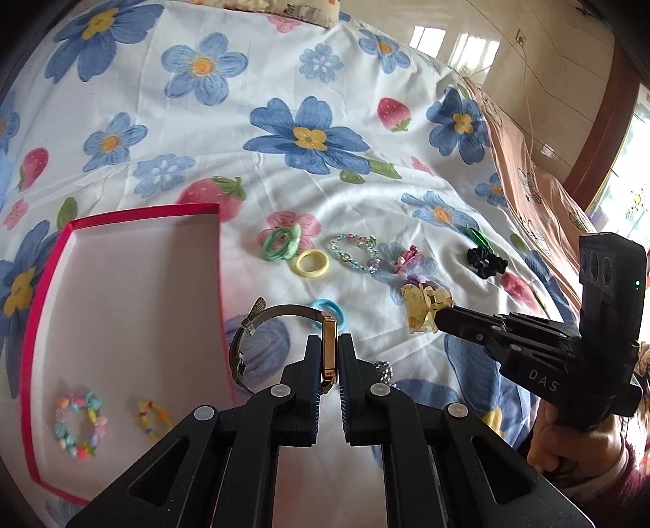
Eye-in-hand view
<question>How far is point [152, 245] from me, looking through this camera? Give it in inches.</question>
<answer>8.7 in</answer>
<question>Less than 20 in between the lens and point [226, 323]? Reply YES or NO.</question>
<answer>YES</answer>
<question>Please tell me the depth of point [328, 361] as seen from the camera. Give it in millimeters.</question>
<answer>112 mm</answer>
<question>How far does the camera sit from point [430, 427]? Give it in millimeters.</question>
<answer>65 mm</answer>
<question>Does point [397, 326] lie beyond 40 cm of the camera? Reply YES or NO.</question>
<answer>NO</answer>
